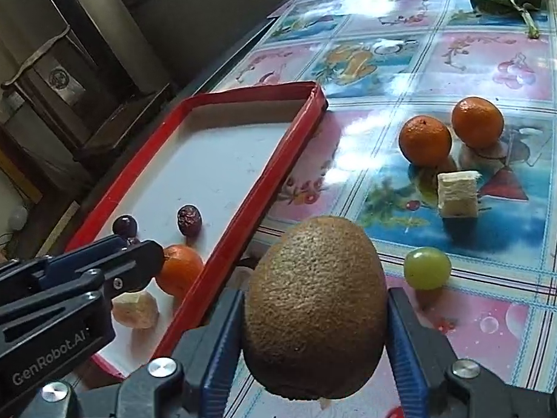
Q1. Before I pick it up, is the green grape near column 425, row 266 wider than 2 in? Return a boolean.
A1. False

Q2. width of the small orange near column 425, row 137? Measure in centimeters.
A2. Around 3.6 cm, I'd say.

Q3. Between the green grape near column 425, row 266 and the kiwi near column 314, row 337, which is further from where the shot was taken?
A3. The green grape, it's more distant.

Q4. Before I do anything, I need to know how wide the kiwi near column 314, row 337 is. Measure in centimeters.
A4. It measures about 4.0 cm.

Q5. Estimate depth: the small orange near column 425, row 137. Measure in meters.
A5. It's 0.235 m away.

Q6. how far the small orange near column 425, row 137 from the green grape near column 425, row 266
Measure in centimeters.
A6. I get 9.1 cm.

